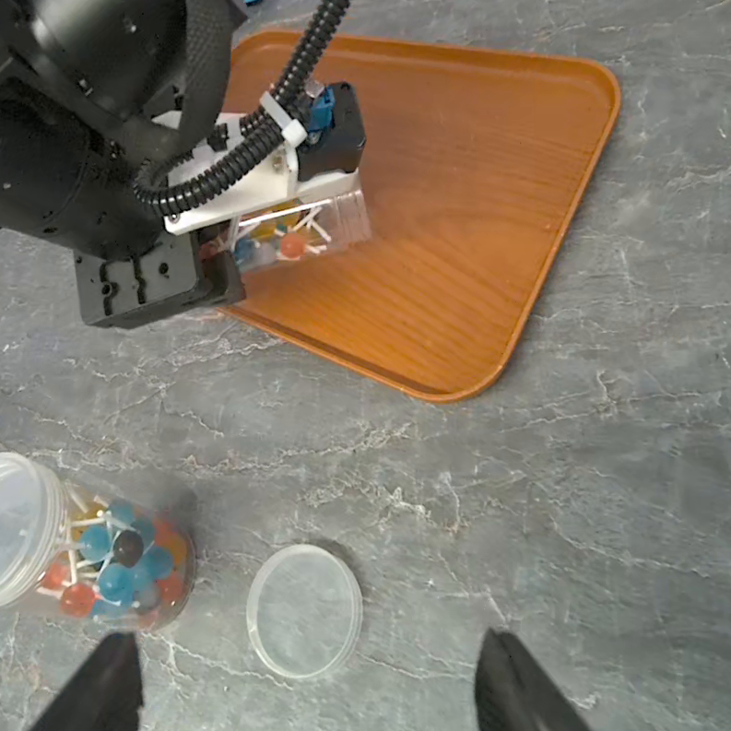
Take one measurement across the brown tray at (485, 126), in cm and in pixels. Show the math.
Real size ≈ 22.1 cm
Edges: (350, 368), (486, 50)
Size in the image = √((486 - 350)² + (368 - 50)²) = 346 px
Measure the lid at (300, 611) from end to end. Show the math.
Real size ≈ 5.8 cm
Edges: (247, 611), (360, 611)
Size in the image = 360 - 247 = 113 px
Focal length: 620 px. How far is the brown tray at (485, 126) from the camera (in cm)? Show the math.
Depth = focal length × real size / size in the image = 620 × 22.1 / 346 = 39.6 cm
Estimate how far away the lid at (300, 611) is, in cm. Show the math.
Depth = focal length × real size / size in the image = 620 × 5.8 / 113 = 31.8 cm
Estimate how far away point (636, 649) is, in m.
0.249
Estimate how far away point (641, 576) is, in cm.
25.9
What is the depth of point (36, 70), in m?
0.164
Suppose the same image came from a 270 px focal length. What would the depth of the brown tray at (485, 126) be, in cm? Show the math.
Depth = focal length × real size / size in the image = 270 × 22.1 / 346 = 17.2 cm
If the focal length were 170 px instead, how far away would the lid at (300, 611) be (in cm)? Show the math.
Depth = focal length × real size / size in the image = 170 × 5.8 / 113 = 8.7 cm
